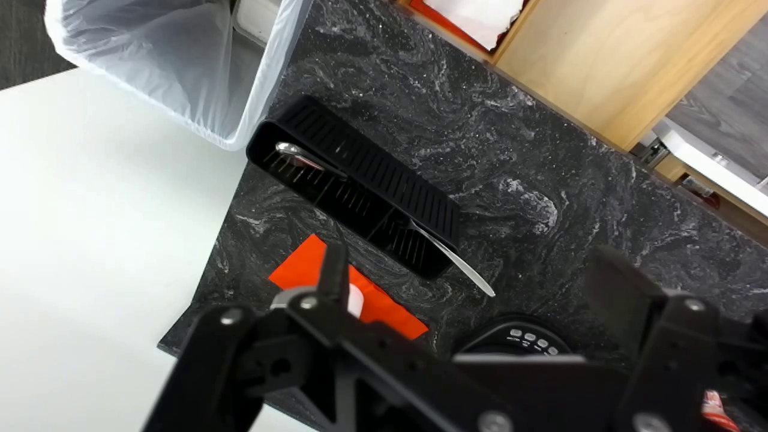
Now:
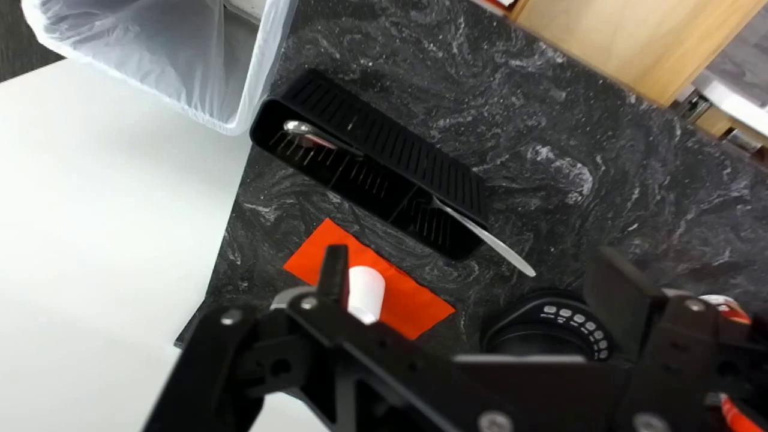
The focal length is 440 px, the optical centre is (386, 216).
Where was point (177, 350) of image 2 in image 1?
[160, 352]
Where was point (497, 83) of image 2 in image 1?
[474, 120]
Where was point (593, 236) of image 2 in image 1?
[558, 265]
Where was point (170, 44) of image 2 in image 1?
[179, 62]
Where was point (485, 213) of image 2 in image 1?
[456, 238]
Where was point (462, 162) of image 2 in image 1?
[439, 189]
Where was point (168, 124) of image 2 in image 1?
[170, 136]
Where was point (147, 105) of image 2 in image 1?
[151, 116]
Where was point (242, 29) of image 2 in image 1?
[249, 51]
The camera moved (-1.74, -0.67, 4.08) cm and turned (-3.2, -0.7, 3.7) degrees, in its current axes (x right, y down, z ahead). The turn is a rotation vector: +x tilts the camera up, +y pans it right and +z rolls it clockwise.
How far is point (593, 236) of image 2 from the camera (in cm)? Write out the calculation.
In image 1: (558, 265)
Lens distortion: small
Corrected for the turn = (558, 265) rotated by (3.2, 0.7, -3.7) degrees = (566, 229)
Parallax in x = 566 - 593 = -27 px
Pixels from centre = 566 - 386 = 180 px
Depth = (focal length × move right - pixels from centre × move ahead) / parallax = (440 × (-1.74) - 180 × 4.08) / (-27) = (-765.6 - 734.4) / (-27) = -1500 / (-27) = 55.6 cm
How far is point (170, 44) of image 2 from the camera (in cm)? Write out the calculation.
In image 1: (179, 62)
Lens distortion: small
Corrected for the turn = (179, 62) rotated by (3.2, 0.7, -3.7) degrees = (171, 49)
Parallax in y = 49 - 44 = 5 px, too small to triangulate
Estimated depth ≈ 80.1 cm
